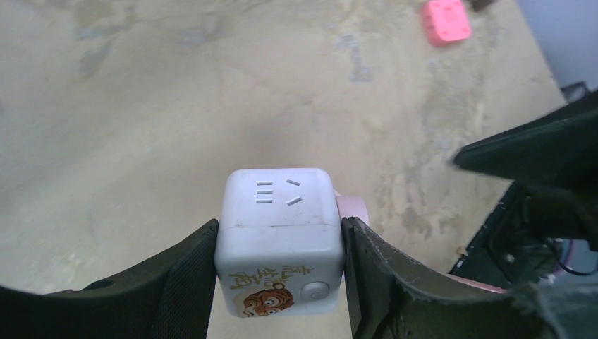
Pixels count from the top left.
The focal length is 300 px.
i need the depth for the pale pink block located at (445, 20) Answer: 375 millimetres.
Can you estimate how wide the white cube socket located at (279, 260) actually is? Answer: 53 millimetres.
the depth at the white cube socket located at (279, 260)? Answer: 124 millimetres.
